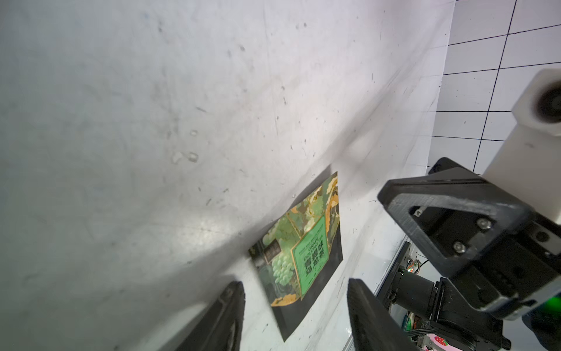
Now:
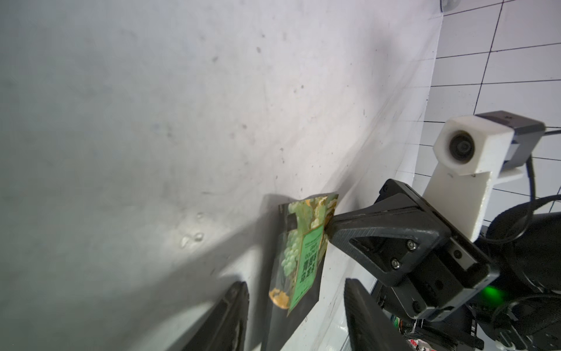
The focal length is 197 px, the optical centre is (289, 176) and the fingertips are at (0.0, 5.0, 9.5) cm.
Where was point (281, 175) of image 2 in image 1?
[283, 117]
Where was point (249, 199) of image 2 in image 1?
[248, 132]
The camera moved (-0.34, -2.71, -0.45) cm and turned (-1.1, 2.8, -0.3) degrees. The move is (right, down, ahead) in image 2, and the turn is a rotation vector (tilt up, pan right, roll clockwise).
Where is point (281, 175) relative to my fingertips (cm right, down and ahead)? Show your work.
In image 1: (283, 117)
Lens distortion: small
With the camera's turn undone = (283, 117) rotated by (1.1, -2.8, 0.3) degrees = (274, 113)
Disparity in y = 113 - 175 = -62 px
Pixels from centre = 113 - 176 = -63 px
Depth = (focal length * move down - pixels from centre * move ahead) / disparity = (197 * (-2.71) - (-63) * (-0.45)) / (-62) = (-533.87 - 28.35) / (-62) = -562.22 / (-62) = 9.1 cm
Right of the camera = (x - centre x) * depth / focal length = (281 - 289) * 9.1 / 197 = -0.4 cm
Down from the camera = (y - centre y) * depth / focal length = (175 - 176) * 9.1 / 197 = 0.0 cm
Offset = (right, down, depth) - fingertips = (-0.4, 0.0, 9.1) - (0.0, 5.0, 9.5) = (-0.4, -5.0, -0.4) cm
Between the fingers? no
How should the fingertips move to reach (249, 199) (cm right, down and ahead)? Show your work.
In image 1: (248, 132)
Lens distortion: small
With the camera's turn undone = (248, 132) rotated by (1.1, -2.8, 0.3) degrees = (238, 127)
Disparity in y = 127 - 199 = -72 px
Pixels from centre = 127 - 176 = -49 px
Depth = (focal length * move down - pixels from centre * move ahead) / disparity = (197 * (-2.71) - (-49) * (-0.45)) / (-72) = (-533.87 - 22.05) / (-72) = -555.92 / (-72) = 7.7 cm
Right of the camera = (x - centre x) * depth / focal length = (249 - 289) * 7.7 / 197 = -1.6 cm
Down from the camera = (y - centre y) * depth / focal length = (199 - 176) * 7.7 / 197 = 0.9 cm
Offset = (right, down, depth) - fingertips = (-1.6, 0.9, 7.7) - (0.0, 5.0, 9.5) = (-1.6, -4.1, -1.8) cm
Between the fingers? no
